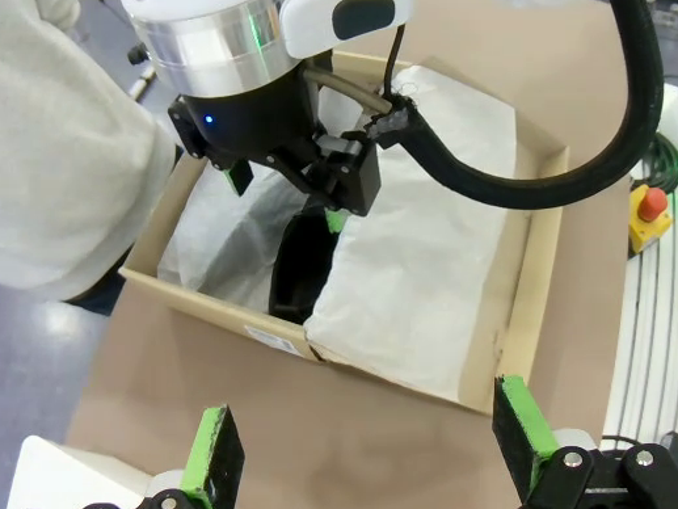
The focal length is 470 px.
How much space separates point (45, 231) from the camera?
0.55m

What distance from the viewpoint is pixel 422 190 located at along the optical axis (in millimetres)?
439

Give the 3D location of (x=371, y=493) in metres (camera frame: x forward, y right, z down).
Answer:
(0.433, 0.031, 0.240)

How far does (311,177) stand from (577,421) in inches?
14.69

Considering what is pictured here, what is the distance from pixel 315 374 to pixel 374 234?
17.2cm

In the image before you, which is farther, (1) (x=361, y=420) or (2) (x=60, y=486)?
(1) (x=361, y=420)

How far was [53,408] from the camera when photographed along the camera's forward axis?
56.42 inches

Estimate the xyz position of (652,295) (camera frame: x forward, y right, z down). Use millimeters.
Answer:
(558, 435, 56)

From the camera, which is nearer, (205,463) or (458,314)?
(205,463)

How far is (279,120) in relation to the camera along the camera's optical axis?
24.2 centimetres

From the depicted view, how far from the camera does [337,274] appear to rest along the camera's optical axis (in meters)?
0.40

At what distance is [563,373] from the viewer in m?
0.46

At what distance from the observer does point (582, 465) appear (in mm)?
88

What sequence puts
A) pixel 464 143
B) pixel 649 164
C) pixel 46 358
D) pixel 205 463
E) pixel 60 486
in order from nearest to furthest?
pixel 205 463 < pixel 60 486 < pixel 464 143 < pixel 649 164 < pixel 46 358

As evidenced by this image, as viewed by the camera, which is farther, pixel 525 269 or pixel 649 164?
pixel 649 164

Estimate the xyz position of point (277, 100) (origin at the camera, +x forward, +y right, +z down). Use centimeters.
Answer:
(22.9, -3.1, -7.7)

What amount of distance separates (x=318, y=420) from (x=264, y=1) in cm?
40.7

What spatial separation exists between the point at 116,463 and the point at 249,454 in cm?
15.0

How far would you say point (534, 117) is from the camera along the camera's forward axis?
0.59 meters

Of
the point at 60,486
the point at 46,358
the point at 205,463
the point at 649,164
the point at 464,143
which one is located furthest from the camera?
the point at 46,358

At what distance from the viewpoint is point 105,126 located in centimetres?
57.0

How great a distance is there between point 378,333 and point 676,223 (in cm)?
53.8

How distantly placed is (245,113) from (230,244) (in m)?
0.25
